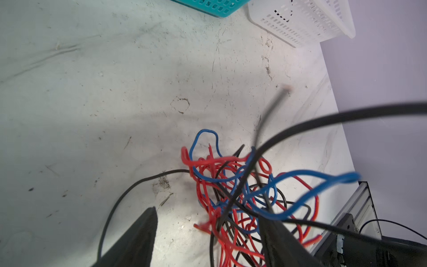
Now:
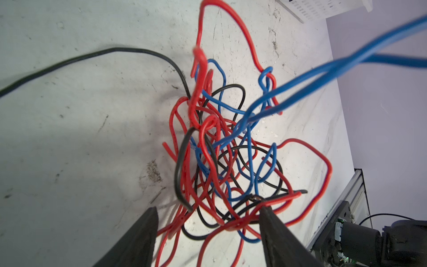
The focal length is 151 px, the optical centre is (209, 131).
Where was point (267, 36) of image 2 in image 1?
[260, 63]
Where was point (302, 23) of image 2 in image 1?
[294, 48]
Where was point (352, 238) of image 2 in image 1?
[354, 252]
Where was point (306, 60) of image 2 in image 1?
[300, 80]
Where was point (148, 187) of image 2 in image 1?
[159, 192]
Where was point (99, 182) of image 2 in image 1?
[123, 187]
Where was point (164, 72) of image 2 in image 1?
[172, 101]
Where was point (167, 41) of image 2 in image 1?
[175, 77]
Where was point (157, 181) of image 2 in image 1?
[166, 188]
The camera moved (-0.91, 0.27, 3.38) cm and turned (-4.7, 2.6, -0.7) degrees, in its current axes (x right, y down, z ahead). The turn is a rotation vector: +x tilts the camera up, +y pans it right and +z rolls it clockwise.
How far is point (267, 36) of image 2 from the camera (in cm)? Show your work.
Match in image 1: (260, 63)
Lens distortion: small, but non-square pixels can throw off triangulation
Estimated depth ≈ 25.7 cm
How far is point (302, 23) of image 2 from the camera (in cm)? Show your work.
Match in image 1: (294, 48)
Lens distortion: small, but non-square pixels can throw off triangulation
Estimated depth ≈ 35.6 cm
